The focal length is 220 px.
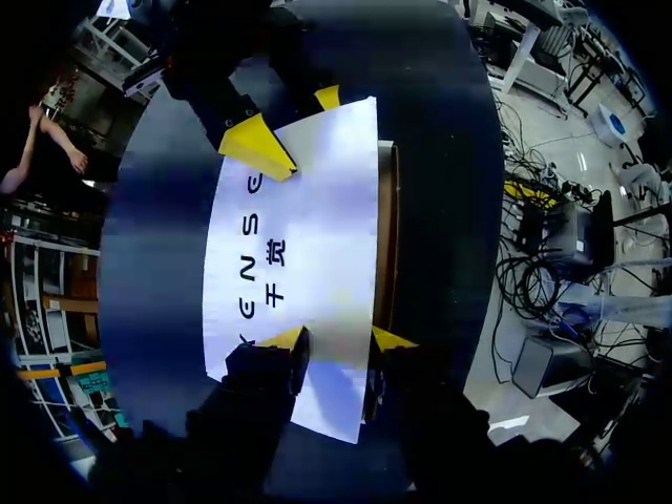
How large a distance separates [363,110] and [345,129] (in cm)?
1.4

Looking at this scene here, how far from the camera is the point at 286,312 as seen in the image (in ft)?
0.37

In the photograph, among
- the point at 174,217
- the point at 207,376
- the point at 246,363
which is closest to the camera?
the point at 246,363

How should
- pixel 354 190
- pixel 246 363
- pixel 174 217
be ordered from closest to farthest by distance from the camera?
pixel 246 363 → pixel 354 190 → pixel 174 217

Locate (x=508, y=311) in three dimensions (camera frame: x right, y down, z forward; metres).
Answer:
(0.696, 0.264, 0.679)

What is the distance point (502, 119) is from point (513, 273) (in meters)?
0.88

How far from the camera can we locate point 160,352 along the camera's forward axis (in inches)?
8.15

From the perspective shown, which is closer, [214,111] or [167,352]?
[214,111]

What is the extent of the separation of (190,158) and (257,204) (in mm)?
189

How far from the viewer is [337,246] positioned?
0.11m

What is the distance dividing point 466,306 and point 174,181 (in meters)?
0.35

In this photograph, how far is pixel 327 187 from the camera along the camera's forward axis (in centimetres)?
10.7

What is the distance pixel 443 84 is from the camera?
0.17 m

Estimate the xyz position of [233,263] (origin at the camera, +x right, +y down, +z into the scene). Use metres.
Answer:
(-0.071, 0.011, 0.139)

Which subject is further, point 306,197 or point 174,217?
point 174,217

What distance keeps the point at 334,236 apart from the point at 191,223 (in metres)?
0.19

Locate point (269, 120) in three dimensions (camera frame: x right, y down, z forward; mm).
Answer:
(-74, -136, 204)

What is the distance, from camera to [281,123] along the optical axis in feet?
0.65

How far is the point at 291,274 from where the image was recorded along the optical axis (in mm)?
117

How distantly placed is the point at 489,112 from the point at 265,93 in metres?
0.26

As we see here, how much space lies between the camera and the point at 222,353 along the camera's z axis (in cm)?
13.3

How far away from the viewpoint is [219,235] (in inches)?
5.91
